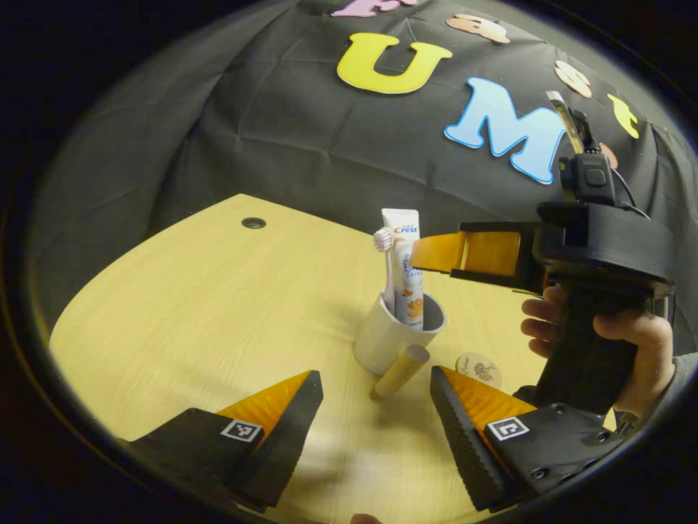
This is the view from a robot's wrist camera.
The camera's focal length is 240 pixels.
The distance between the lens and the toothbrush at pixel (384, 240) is 20.3 centimeters.
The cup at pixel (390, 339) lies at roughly 22.6 centimeters from the camera.
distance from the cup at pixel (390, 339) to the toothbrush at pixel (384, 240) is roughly 11.6 centimeters
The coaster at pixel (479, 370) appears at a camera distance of 28.3 centimeters.
